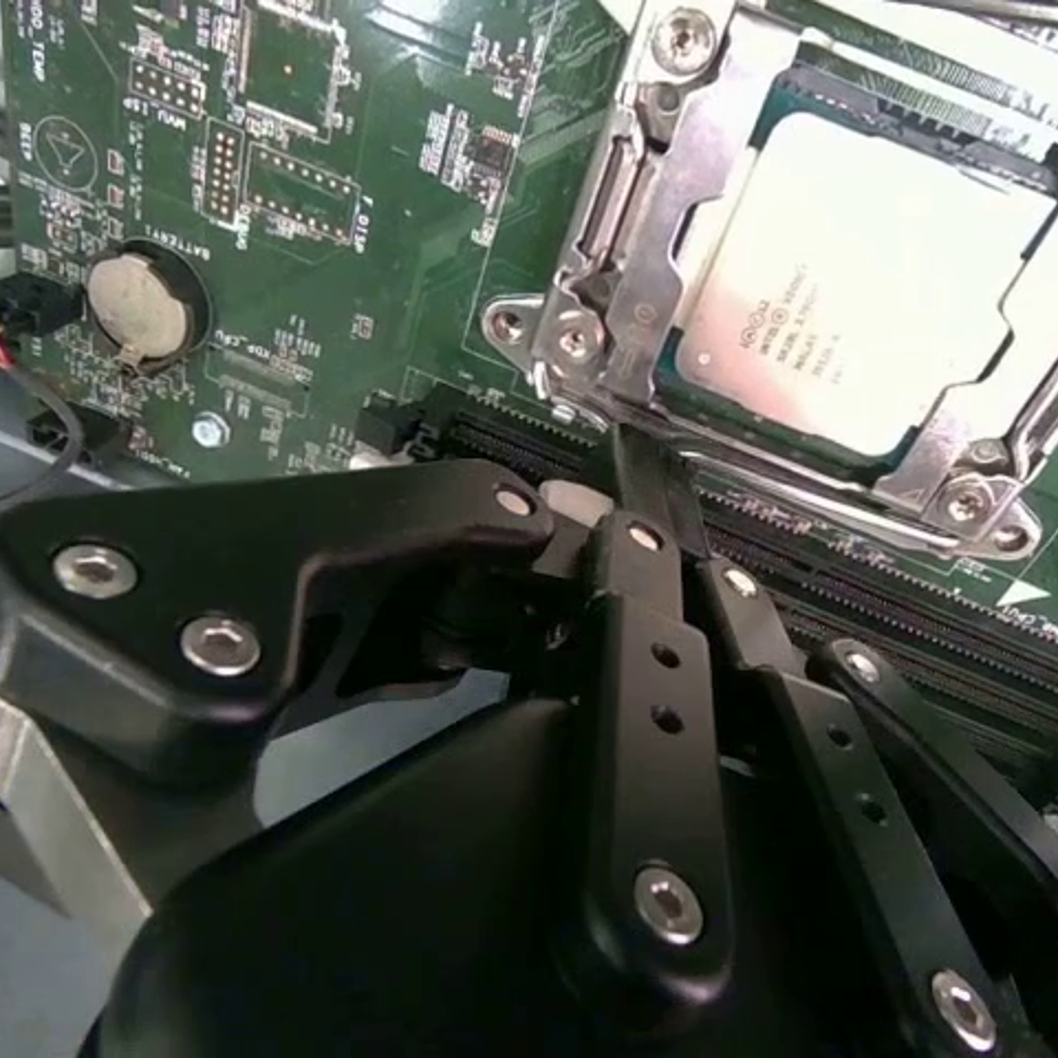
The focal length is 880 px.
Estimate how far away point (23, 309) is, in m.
0.160
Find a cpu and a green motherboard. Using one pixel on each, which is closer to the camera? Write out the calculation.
Cpu: at (884, 278), depth ≈ 12.7 cm
Green motherboard: at (338, 245), depth ≈ 15.3 cm
Compare the depths: 12.7 < 15.3
Answer: cpu
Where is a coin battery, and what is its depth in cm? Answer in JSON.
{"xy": [144, 303], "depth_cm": 16.1}
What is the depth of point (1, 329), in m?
0.157
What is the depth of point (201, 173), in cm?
15.1
